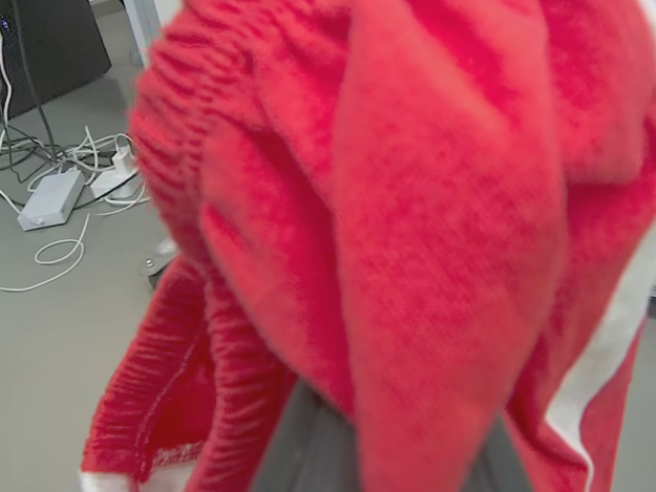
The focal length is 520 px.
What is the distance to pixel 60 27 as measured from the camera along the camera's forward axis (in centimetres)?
177.4

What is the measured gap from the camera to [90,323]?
90.7cm

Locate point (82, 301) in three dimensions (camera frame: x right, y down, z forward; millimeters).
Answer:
(-426, 96, 960)

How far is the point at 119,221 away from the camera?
1157 millimetres

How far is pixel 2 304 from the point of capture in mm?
987

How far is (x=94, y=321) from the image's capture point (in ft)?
2.983

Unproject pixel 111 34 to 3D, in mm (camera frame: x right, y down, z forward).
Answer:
(-941, -929, 2316)

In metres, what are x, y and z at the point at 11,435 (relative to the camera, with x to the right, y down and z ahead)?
(-0.424, 0.255, 0.749)

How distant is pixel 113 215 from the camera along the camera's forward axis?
1182 millimetres

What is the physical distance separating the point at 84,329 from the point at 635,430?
83.3cm

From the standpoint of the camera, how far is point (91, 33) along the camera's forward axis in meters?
1.924

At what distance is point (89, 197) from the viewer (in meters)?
1.254

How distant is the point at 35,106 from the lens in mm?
1742

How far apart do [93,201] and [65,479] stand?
0.714 meters
